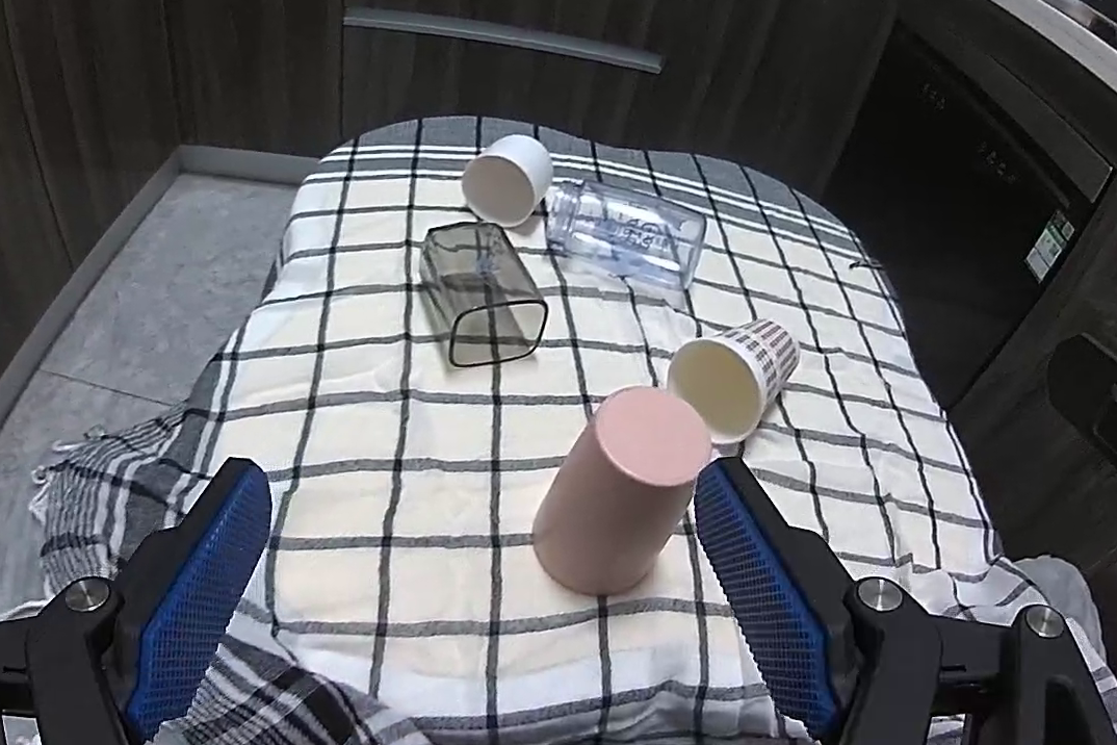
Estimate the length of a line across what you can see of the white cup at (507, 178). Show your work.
Physical size ≈ 6.5 cm
Edge pixels: (482, 153), (536, 207)
Size in the image = √((536 - 482)² + (207 - 153)²) = 76 px
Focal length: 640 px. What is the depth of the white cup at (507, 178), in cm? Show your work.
Distance = focal length · physical size / size in the image = 640 · 6.5 / 76 = 54.7 cm
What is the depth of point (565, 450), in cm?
39.7
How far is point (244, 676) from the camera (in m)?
0.20
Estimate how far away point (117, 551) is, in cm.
23.5
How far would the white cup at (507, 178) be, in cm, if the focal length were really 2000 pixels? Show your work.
Distance = focal length · physical size / size in the image = 2000 · 6.5 / 76 = 171.1 cm
